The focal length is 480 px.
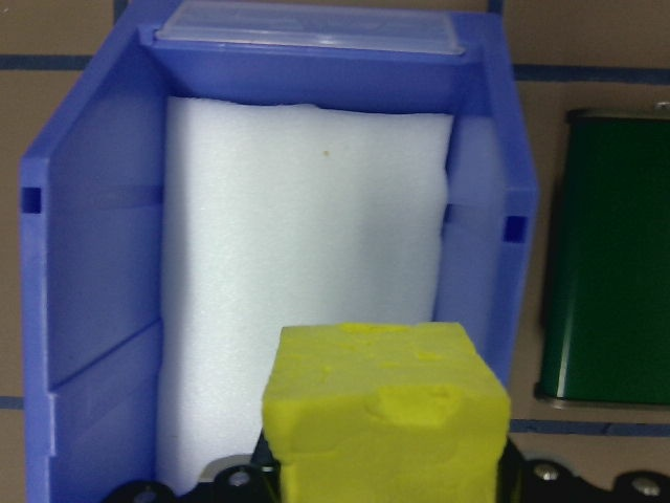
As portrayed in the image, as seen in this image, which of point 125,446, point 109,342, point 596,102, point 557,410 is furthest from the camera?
point 557,410

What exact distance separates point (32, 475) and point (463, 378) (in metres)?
0.20

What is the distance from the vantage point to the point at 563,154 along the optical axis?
0.28 m

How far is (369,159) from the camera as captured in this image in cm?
29.2

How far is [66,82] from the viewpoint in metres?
0.32

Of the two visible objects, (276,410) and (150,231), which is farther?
(150,231)

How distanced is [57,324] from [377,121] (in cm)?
19.9

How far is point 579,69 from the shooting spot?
1.007ft

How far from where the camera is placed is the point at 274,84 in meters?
0.28

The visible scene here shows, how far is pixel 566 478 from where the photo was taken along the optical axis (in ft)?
0.35

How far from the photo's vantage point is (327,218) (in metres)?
0.30

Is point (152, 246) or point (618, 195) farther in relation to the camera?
point (152, 246)

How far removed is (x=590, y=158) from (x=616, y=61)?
98 mm

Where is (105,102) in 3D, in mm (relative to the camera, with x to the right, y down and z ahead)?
(-111, -71, 230)

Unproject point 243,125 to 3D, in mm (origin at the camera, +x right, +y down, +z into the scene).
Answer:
(-58, -77, 294)

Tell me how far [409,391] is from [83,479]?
20.7 centimetres

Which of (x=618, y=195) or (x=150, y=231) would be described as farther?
(x=150, y=231)

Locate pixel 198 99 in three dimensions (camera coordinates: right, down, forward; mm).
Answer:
(-85, -92, 292)

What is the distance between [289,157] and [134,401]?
0.17 m

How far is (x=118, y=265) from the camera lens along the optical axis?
0.26 metres

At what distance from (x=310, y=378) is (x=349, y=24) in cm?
20.9

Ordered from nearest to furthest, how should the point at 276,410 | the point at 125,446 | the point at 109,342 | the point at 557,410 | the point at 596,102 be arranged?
the point at 276,410, the point at 109,342, the point at 125,446, the point at 596,102, the point at 557,410

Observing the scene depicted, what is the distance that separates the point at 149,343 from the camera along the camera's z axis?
11.60 inches
